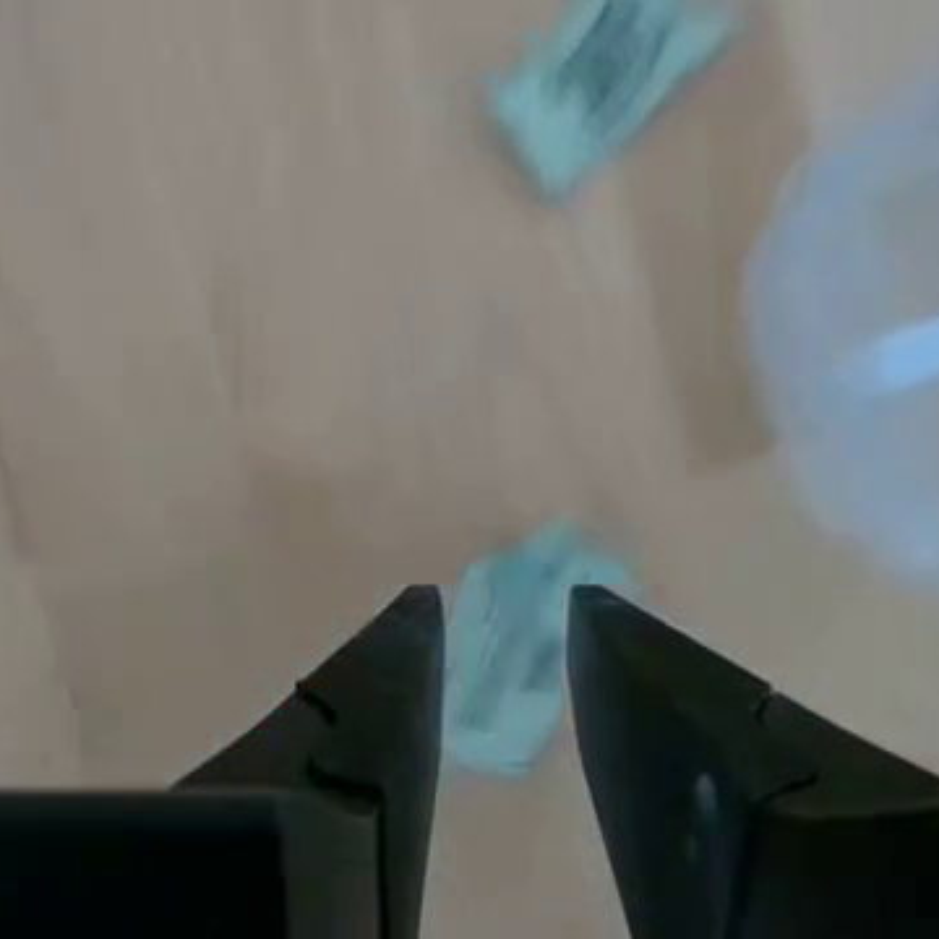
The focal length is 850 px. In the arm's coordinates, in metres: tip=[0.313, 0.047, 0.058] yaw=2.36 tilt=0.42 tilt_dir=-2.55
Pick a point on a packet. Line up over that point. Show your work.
Packet: at (522, 663)
Spot straight below the gripper: (445, 582)
Error right in the picture ≈ 0.016 m
Error up in the picture ≈ -0.016 m
Picture right, in the arm's axes = (cos(yaw), sin(yaw)) = (cos(2.36), sin(2.36)) = (-0.710, 0.704)
Picture up, in the arm's axes = (-sin(yaw), cos(yaw)) = (-0.704, -0.710)
Move = error right · picture right + error up · picture up = 0.016 · (-0.710, 0.704) + (-0.016) · (-0.704, -0.710) = (0.000, 0.023) m
Target = tip + move = (0.313, 0.047) + (0.000, 0.023) = (0.313, 0.070) m
Length of the move = √(0.000² + 0.023²) = 0.023 m
Lined up to begin with (within 0.02 m)? 0.023 ≥ 0.02, so no
